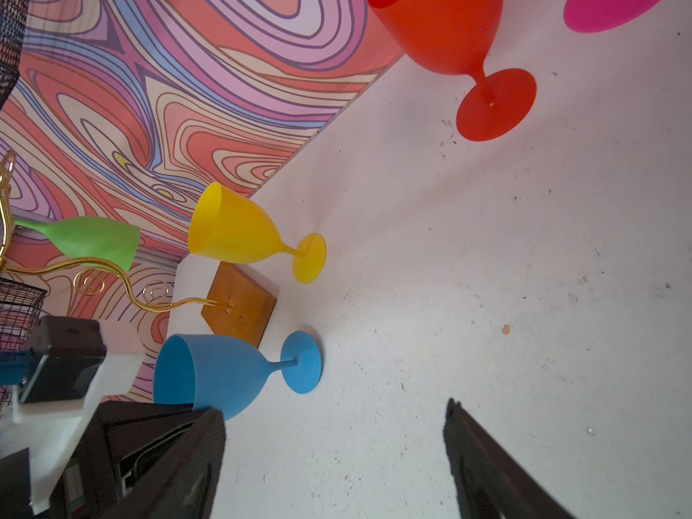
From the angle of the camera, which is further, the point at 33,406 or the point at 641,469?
the point at 641,469

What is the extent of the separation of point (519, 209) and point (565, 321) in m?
0.10

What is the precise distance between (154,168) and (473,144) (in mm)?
619

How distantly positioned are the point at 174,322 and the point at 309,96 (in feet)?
2.06

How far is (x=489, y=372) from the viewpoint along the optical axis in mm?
251

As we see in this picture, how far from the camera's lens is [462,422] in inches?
3.32

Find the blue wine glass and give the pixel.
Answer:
(219, 373)

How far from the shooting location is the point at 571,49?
278 millimetres

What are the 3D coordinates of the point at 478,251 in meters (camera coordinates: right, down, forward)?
(0.125, -0.007, 0.284)

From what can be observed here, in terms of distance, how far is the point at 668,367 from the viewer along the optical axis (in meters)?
0.19

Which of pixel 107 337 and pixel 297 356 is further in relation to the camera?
pixel 297 356

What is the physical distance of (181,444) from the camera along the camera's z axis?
0.07m

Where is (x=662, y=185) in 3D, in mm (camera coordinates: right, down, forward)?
(219, -48, 215)

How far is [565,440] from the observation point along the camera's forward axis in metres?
0.21

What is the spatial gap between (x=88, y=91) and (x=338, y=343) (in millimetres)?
559

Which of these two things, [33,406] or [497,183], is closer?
[33,406]

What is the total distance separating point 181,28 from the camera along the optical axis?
0.40 meters

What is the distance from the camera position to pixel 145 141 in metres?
0.54
